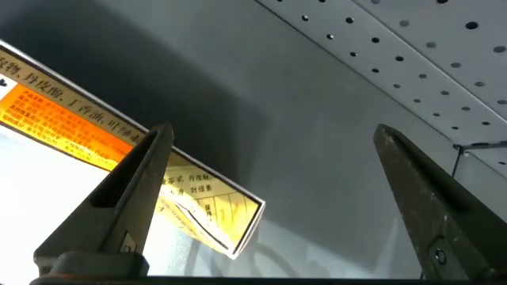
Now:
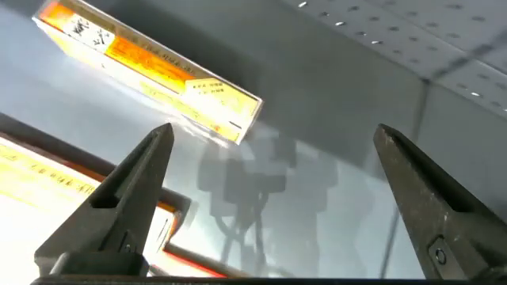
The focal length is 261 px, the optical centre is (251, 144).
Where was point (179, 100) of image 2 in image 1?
hidden
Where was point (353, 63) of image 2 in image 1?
[381, 122]
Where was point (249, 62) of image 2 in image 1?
[246, 113]
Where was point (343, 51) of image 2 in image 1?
[370, 104]
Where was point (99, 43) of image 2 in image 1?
out of view
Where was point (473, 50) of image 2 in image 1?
out of view
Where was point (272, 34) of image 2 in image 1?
[282, 71]
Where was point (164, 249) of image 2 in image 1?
out of view
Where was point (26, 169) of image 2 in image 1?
out of view
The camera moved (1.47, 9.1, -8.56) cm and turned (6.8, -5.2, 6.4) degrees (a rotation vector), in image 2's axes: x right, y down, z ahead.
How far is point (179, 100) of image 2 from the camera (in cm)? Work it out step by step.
In image 1: hidden, so can't triangulate
Estimated depth ≈ 22.5 cm
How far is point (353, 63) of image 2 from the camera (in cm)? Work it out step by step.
In image 1: (381, 122)
Lens distortion: small
Corrected for the turn = (381, 122) rotated by (-6.8, 5.2, -6.4) degrees = (409, 136)
Disparity in y = 136 − 63 = 73 px
Pixels from centre = 136 − 144 = -8 px
Depth = (focal length × move down − pixels from centre × move ahead) ÷ disparity = (261 × 9.1 − (-8) × (-8.56)) ÷ 73 = (2375.1 − 68.48) ÷ 73 = 2306.62 ÷ 73 = 31.6 cm
